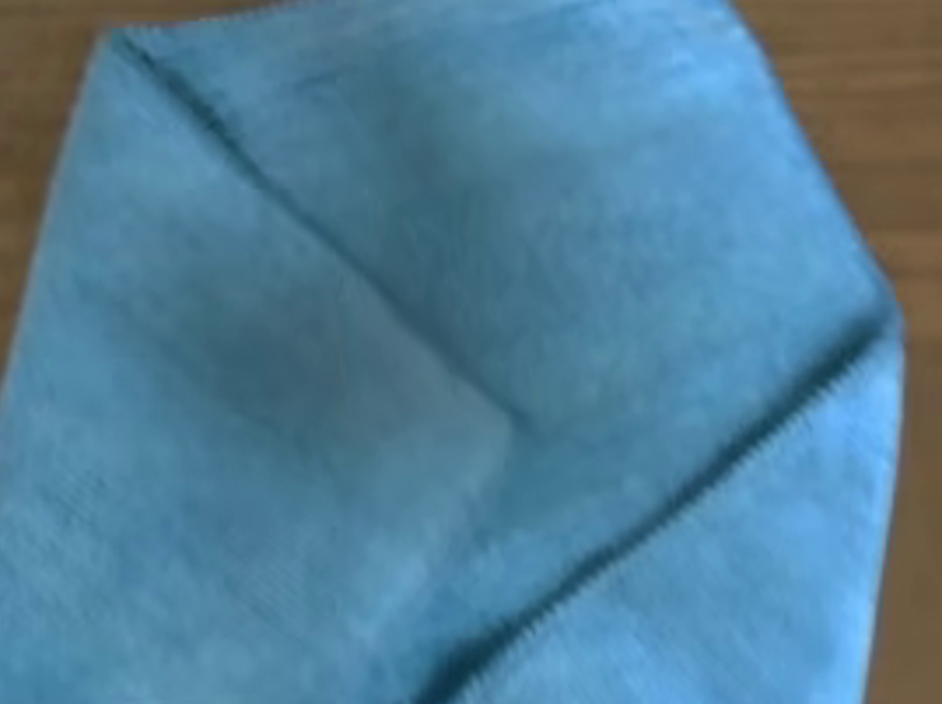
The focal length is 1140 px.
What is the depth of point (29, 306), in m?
0.23
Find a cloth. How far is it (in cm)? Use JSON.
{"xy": [432, 499], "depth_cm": 24.9}
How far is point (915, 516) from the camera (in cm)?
28.3
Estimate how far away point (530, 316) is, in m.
0.27
